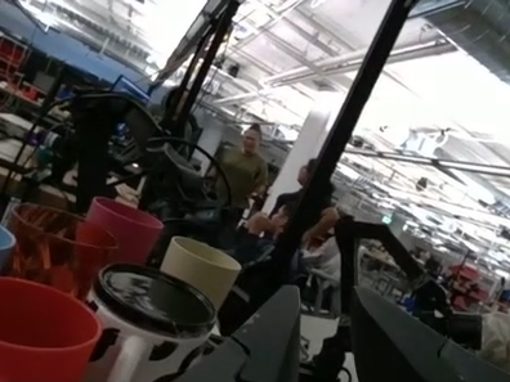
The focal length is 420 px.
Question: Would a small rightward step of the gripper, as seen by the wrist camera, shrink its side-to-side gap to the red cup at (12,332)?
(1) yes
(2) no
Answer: (2)

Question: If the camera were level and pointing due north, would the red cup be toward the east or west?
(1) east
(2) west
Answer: (2)

